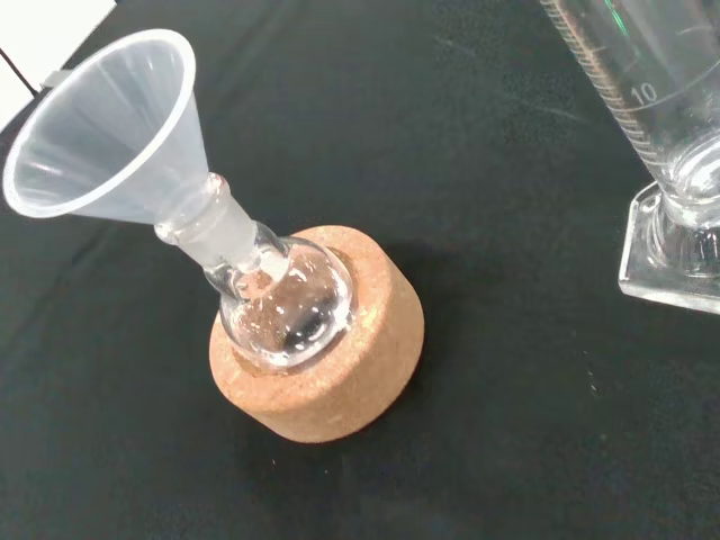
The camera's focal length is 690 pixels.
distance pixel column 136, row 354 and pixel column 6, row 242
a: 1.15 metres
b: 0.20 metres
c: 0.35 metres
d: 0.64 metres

b

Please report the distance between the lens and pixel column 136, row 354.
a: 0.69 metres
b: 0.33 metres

b

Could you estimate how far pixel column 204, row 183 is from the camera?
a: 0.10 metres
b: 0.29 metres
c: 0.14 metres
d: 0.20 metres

d

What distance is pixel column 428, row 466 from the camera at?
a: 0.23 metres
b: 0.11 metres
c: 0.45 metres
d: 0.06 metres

a

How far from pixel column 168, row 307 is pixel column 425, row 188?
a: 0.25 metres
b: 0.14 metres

b

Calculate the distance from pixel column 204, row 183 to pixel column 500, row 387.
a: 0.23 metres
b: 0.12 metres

b

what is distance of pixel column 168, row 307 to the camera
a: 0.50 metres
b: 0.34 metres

b

